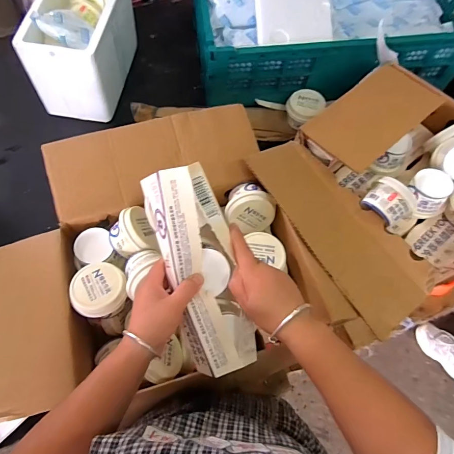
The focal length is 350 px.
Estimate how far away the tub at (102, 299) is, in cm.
55.9
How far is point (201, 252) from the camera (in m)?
0.426
